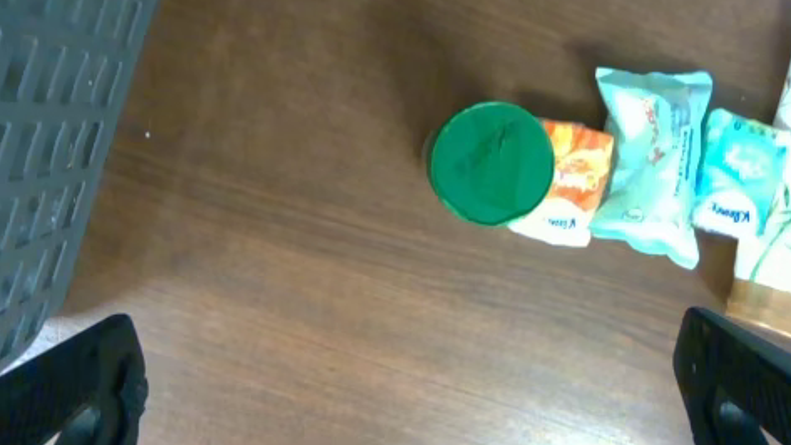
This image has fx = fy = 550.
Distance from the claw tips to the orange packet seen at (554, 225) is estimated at 26 centimetres.
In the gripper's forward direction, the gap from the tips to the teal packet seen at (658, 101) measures 25 centimetres.
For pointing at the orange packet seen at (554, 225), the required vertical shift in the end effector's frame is down.
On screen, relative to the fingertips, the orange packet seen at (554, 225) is higher.
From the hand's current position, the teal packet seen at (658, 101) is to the right.
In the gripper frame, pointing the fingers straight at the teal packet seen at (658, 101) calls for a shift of 15 centimetres to the right and 5 centimetres down.
